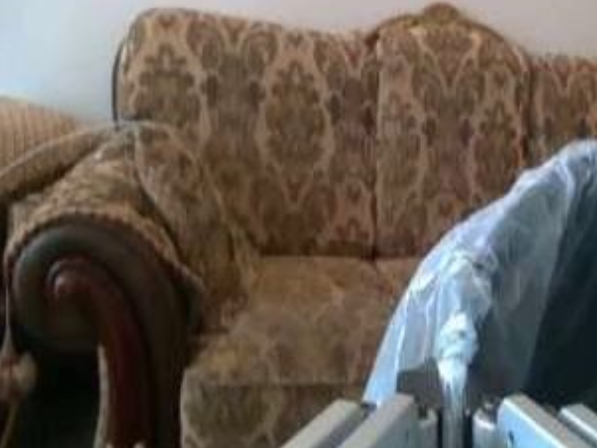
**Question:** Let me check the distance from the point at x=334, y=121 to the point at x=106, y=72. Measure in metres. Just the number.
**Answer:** 0.76

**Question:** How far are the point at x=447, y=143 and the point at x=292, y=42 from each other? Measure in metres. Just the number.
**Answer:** 0.55

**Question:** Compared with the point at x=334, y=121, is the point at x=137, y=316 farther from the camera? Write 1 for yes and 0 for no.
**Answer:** 0

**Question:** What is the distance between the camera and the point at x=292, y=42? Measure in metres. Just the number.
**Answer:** 2.00

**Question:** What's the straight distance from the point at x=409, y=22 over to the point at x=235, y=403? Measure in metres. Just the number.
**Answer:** 1.19

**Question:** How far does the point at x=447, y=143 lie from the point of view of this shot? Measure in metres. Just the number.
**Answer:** 2.05

